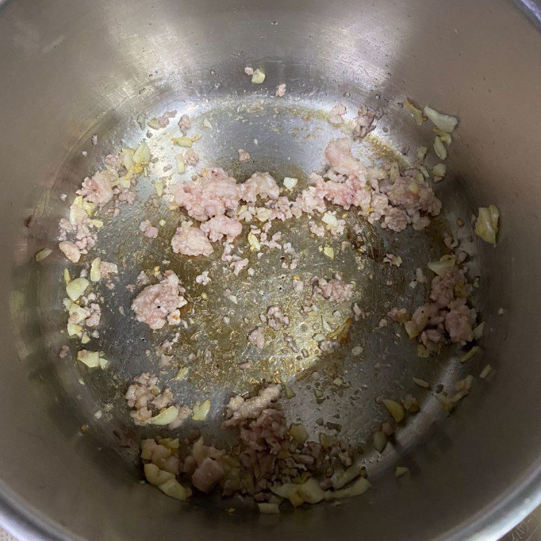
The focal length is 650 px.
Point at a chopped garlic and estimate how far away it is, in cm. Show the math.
Pixel: (487, 223)
Opposite edges: (486, 241), (489, 205)
Span in the image = sqrt((489 - 486)**2 + (241 - 205)**2) = 36 px
Real span ~ 1.5 cm
Depth = focal length * real span / span in the image = 650 * 1.5 / 36 = 27.1 cm
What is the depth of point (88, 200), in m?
0.28
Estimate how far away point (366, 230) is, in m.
0.28
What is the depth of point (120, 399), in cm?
26.4
